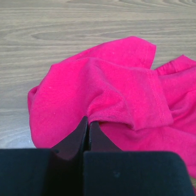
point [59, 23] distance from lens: 28.6 cm
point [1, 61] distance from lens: 25.4 cm
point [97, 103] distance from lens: 15.5 cm
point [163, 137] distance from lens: 22.0 cm
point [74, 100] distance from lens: 17.4 cm
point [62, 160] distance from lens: 4.2 cm
